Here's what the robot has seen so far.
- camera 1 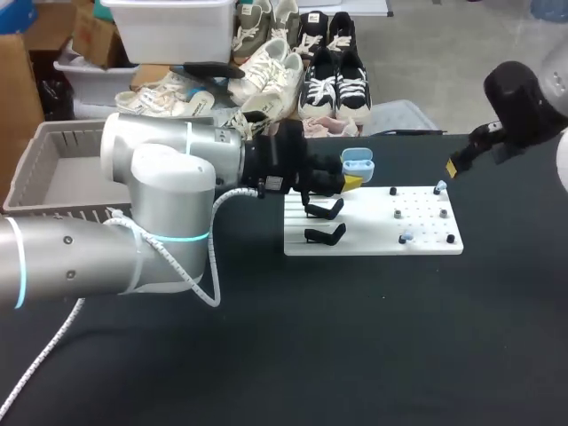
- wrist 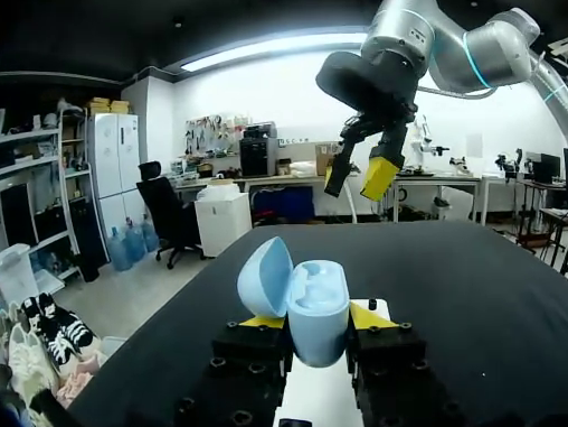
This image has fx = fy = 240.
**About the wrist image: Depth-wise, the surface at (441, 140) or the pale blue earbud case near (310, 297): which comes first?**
the pale blue earbud case near (310, 297)

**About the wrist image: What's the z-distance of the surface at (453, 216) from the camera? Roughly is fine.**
2.3 metres

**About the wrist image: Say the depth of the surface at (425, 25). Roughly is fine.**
0.2 metres

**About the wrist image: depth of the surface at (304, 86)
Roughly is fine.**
2.9 metres

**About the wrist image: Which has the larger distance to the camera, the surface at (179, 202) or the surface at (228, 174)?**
the surface at (228, 174)

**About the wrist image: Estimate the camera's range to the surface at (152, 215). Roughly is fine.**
2.2 metres

